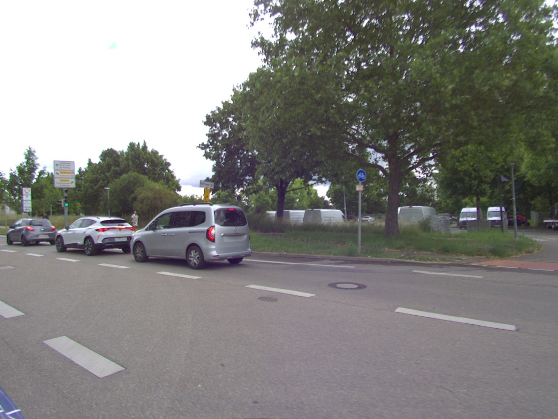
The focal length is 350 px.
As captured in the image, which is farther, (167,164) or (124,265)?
(167,164)

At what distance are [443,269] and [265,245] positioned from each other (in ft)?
23.2

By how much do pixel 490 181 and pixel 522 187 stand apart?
75.2 ft

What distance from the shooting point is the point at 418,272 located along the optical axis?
9.09 metres

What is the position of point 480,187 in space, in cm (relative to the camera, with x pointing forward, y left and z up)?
(2631, -1474, 158)

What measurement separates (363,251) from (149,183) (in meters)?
25.2

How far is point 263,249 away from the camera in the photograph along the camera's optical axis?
45.3 feet

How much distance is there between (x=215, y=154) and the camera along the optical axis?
24911 mm

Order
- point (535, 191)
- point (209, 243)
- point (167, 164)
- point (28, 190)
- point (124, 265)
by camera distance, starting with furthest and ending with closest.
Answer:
point (535, 191), point (167, 164), point (28, 190), point (124, 265), point (209, 243)

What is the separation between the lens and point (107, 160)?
4080cm

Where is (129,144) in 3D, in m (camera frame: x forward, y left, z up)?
(40.08, 17.65, 7.43)

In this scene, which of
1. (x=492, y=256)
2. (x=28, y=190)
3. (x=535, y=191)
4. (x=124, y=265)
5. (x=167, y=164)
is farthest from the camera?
(x=535, y=191)

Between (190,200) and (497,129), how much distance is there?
25582mm

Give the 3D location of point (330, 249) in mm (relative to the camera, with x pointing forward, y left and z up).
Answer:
(13061, -1901, -1438)

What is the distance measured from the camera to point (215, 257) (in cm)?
901

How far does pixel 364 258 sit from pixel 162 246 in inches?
251

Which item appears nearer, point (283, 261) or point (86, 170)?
point (283, 261)

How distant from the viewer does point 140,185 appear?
33.5m

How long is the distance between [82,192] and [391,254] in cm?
4369

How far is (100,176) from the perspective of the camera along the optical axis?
41.0 metres

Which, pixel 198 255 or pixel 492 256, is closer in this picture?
pixel 198 255

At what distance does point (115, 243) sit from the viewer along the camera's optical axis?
13288mm

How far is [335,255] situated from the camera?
12.1 m
